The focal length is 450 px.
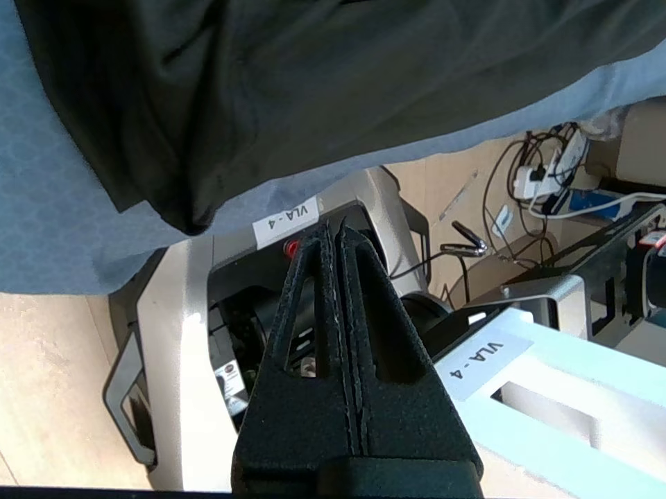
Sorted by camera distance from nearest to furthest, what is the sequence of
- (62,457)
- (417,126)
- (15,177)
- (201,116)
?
(201,116) → (15,177) → (417,126) → (62,457)

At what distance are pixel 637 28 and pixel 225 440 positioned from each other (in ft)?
2.114

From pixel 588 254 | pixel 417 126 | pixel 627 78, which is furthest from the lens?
pixel 588 254

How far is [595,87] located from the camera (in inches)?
13.94

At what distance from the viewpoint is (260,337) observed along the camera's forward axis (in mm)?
692

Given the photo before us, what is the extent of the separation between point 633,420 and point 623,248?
282 millimetres

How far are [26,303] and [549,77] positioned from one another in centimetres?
71.9

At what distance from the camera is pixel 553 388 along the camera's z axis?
1.291 ft

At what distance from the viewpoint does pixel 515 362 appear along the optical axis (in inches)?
15.93

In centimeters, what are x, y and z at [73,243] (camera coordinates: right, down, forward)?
(-9.8, -0.2, 16.2)

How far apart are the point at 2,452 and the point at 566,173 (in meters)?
1.597

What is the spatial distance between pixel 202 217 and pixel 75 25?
6.1 centimetres

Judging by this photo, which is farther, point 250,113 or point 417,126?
point 417,126

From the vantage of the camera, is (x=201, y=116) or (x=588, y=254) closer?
(x=201, y=116)

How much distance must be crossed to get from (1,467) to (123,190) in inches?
32.28

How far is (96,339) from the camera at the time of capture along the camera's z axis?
2.391 ft

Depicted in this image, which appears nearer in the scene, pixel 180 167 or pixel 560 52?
pixel 180 167

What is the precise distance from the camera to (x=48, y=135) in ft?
0.419

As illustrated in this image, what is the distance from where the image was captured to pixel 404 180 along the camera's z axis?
107.9cm

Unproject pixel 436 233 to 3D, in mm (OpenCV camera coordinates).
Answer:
(264, -41, 1210)

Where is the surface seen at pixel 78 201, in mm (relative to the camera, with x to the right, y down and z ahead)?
(-88, -17, 147)

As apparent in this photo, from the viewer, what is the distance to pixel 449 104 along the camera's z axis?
218 mm

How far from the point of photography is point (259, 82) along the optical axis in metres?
0.116
